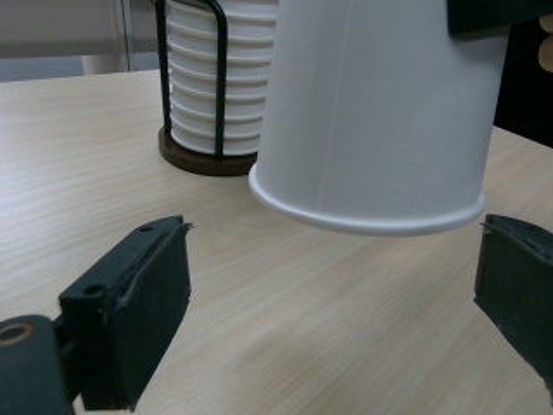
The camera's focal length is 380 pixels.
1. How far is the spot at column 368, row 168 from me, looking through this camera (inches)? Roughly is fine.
Somewhere near 4 in.
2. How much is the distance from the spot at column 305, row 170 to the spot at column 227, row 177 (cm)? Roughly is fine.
Straight line: 20 cm.
